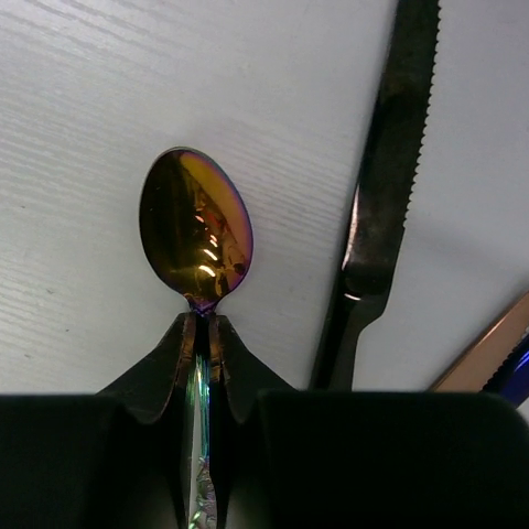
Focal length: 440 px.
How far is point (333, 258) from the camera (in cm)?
14.7
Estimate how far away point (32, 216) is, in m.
0.134
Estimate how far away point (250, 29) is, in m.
0.124
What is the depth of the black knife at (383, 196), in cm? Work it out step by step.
Physical size ≈ 1.8 cm
Edge pixels: (355, 190), (408, 202)
Apparent size = √((408 - 355)² + (202 - 190)²) = 54 px
Depth = focal length × physical size / apparent size = 440 × 1.8 / 54 = 14.7 cm
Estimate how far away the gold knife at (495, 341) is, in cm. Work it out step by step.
Physical size ≈ 1.3 cm
Edge pixels: (484, 330), (508, 353)
Apparent size = √((508 - 484)² + (353 - 330)²) = 33 px
Depth = focal length × physical size / apparent size = 440 × 1.3 / 33 = 17.3 cm
